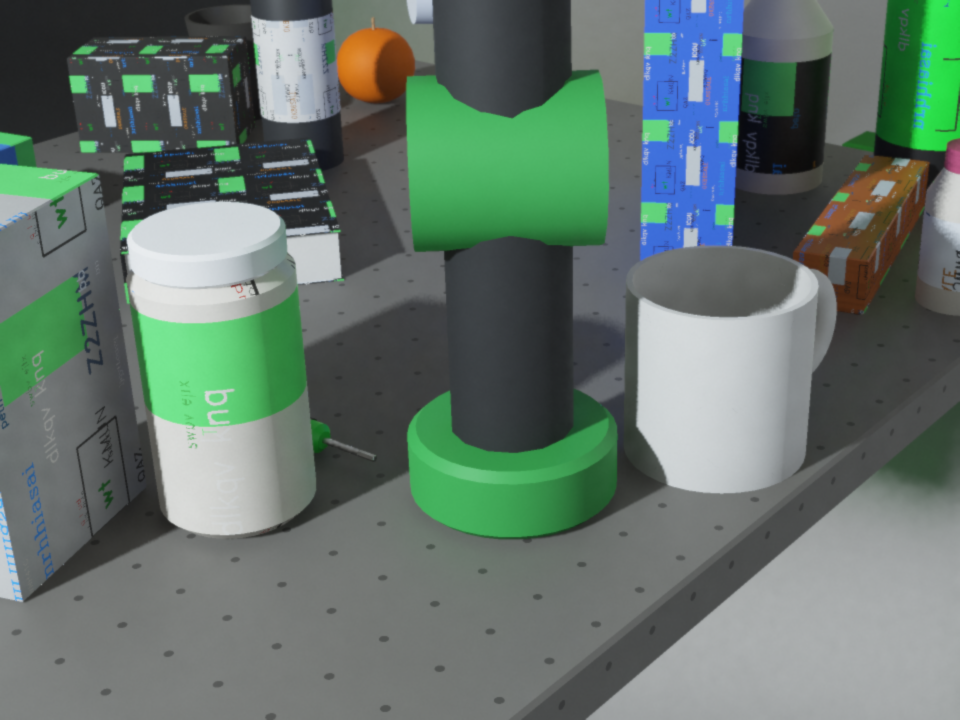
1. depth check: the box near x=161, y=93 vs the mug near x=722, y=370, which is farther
The box
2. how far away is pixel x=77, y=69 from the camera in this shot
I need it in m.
1.141 m
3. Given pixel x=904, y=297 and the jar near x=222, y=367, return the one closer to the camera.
The jar near x=222, y=367
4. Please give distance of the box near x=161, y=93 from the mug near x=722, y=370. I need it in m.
0.643 m
